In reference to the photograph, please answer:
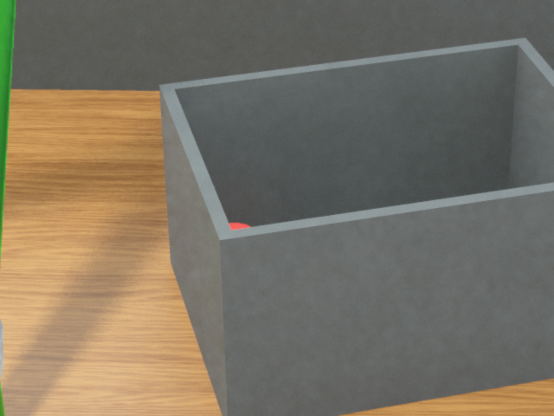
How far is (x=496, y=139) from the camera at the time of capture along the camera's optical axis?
1776 mm

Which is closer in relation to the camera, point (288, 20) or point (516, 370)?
point (516, 370)

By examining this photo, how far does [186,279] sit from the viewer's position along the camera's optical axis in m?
1.66

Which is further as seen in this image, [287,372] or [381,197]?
[381,197]

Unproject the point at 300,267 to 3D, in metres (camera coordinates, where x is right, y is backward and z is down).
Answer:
(0.021, -1.445, 0.053)

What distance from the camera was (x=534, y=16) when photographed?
2.19 meters

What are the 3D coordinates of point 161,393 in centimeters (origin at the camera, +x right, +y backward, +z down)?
(-11.3, -158.2, 18.2)

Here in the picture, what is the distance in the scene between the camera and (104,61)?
88.97 inches

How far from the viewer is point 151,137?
6.594 feet

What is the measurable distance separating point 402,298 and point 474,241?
0.09 m

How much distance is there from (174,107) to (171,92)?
0.03 meters

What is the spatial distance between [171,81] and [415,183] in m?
0.59

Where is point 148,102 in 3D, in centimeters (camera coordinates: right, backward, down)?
(-16.7, -208.7, -13.6)

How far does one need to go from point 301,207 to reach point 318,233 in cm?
33.2

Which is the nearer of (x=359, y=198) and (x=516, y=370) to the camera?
(x=516, y=370)

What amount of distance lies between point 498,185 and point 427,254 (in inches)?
14.25

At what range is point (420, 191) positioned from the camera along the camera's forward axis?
1789mm

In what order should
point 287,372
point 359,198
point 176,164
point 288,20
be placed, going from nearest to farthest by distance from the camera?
point 287,372, point 176,164, point 359,198, point 288,20

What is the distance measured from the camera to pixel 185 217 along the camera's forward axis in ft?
5.26

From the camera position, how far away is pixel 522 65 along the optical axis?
171.6cm

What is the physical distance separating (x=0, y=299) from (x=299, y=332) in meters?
0.40

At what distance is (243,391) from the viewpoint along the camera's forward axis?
1504 mm

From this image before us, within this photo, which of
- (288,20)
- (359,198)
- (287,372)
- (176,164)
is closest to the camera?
(287,372)
